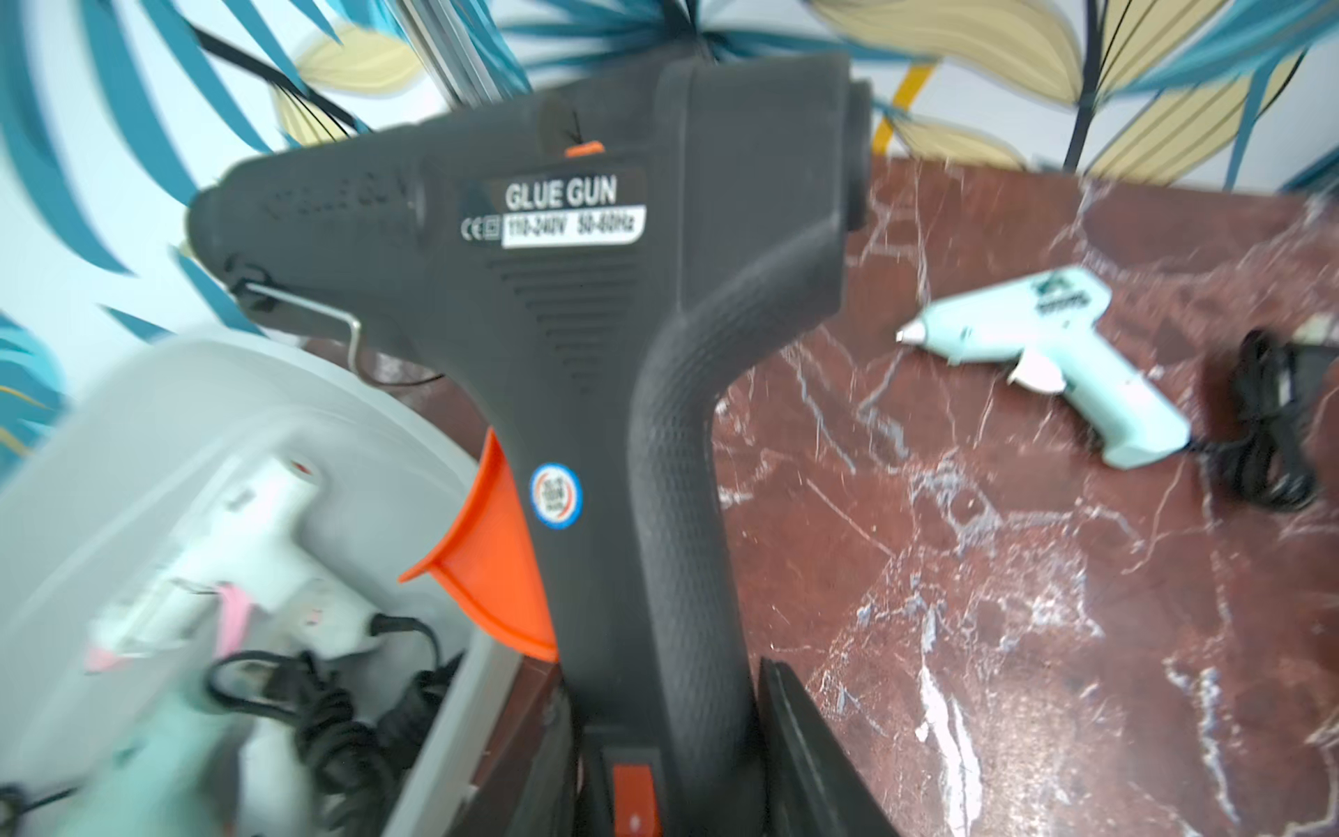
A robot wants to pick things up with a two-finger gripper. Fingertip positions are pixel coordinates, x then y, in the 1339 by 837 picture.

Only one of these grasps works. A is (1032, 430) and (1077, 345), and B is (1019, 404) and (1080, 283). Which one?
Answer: B

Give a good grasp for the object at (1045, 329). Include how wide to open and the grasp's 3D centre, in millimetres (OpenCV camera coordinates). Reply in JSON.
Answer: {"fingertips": [[1028, 273], [1029, 409]], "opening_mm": 89, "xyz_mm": [220, -44, 286]}

